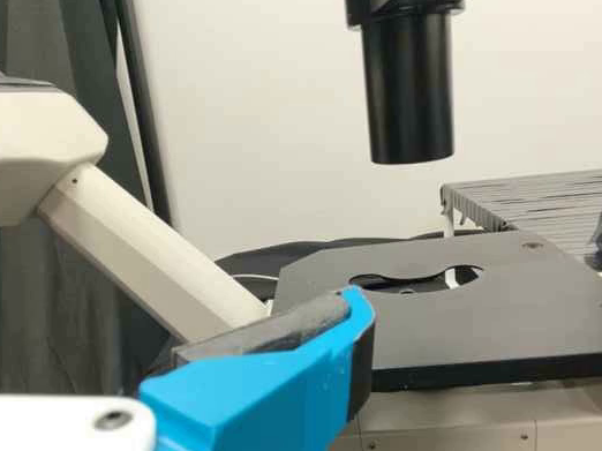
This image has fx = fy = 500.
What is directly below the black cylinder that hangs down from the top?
A flat dark plate with a cut-out opening is below the black cylinder.
What's the distance between the black stage at (482,306) and the surface at (383,305), in millimetres? No need to be exact.
around 53 mm
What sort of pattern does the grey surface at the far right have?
Thin parallel ridges or slats
Checking: how far is the surface at (122,332) from my camera right now, in millimetres? No need to be exact.
around 1116 mm
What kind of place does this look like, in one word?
Laboratory
Say the depth of the black stage at (482,306). Give it in millimetres. No need to be exact.
around 270 mm
